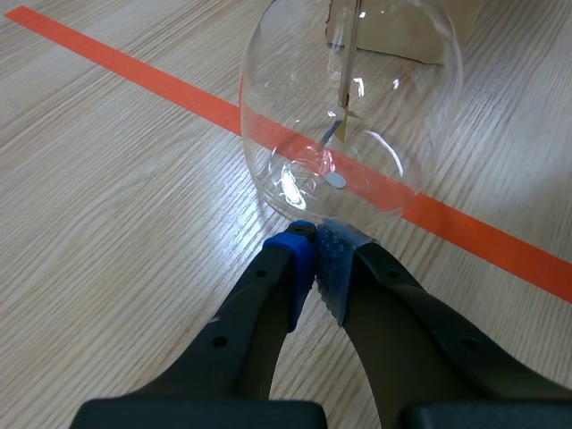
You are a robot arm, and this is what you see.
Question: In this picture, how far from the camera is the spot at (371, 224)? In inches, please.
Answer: 7.1 inches.

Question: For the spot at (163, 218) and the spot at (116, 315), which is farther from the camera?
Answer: The spot at (163, 218).

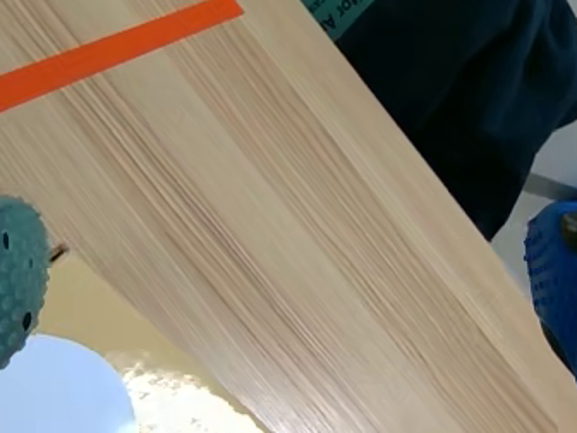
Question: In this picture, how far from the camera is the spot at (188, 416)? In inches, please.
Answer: 10.0 inches.

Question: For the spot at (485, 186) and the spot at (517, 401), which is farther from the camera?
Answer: The spot at (485, 186).

